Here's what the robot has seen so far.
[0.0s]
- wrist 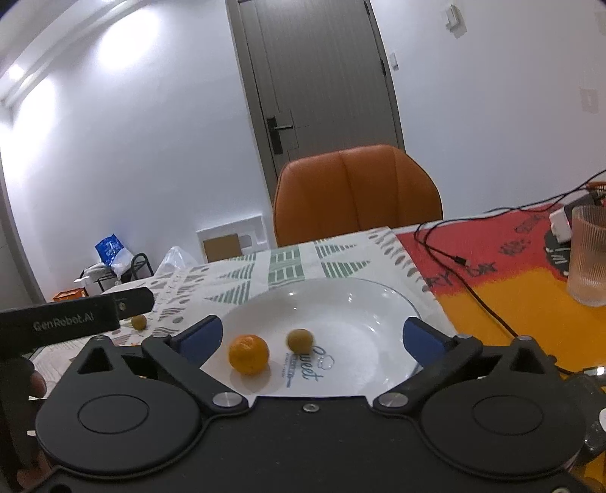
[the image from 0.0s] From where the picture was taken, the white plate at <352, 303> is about 11.6 inches away.
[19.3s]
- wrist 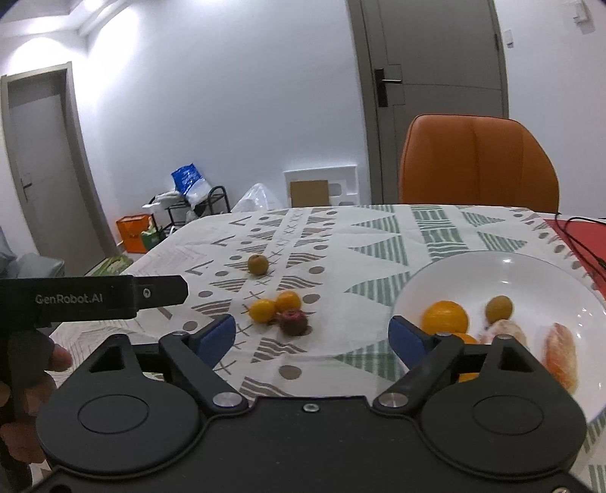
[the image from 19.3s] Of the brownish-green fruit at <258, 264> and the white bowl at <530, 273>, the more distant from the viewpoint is the brownish-green fruit.
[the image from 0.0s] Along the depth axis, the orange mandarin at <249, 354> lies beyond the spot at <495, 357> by 6.6 inches.
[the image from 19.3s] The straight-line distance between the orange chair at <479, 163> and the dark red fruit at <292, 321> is 26.6 inches.
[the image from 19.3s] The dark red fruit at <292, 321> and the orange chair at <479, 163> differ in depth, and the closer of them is the dark red fruit.
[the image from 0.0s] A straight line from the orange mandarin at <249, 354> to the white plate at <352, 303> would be 4.8 inches long.
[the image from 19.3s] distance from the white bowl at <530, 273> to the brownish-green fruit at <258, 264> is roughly 12.0 inches
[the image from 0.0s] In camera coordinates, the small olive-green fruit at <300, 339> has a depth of 10.3 inches.
